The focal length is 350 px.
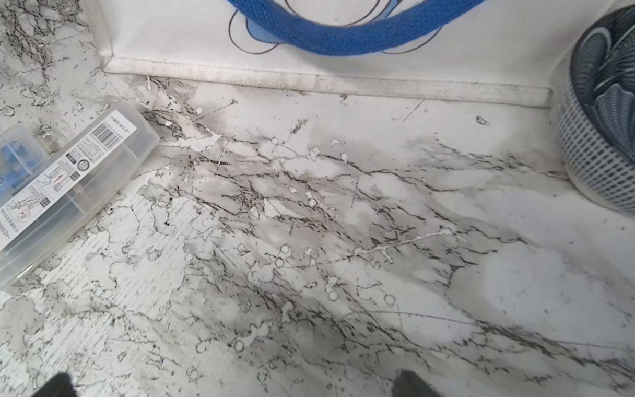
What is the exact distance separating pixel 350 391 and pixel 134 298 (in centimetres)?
12.3

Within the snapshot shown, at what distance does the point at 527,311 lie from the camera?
0.209 metres

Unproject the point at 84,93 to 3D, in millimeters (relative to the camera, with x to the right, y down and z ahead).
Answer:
(-176, -76, 234)

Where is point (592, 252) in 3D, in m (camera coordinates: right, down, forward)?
(0.140, 0.026, 0.227)

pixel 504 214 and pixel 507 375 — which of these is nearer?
pixel 507 375

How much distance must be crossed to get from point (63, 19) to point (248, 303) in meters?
0.279

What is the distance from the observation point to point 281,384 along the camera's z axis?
0.578 feet

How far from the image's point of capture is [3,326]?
6.50 inches

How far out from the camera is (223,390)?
6.71 inches

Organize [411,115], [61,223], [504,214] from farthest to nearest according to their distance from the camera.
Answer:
[411,115]
[504,214]
[61,223]

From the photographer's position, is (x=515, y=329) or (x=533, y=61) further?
(x=533, y=61)

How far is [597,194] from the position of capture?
22.2 cm

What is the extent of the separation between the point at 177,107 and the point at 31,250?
12.9 centimetres

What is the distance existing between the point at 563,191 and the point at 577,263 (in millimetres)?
39

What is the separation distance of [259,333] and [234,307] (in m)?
0.018

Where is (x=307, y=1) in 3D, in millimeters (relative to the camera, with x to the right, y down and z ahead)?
(-7, -98, 192)

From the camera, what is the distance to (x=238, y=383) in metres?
0.173

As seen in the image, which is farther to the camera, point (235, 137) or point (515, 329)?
point (235, 137)

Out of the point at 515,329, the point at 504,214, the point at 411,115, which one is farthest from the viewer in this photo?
the point at 411,115

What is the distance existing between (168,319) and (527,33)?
0.250m

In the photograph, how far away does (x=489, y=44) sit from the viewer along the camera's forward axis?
238mm

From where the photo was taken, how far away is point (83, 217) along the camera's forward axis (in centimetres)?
18.5

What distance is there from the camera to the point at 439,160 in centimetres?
24.1
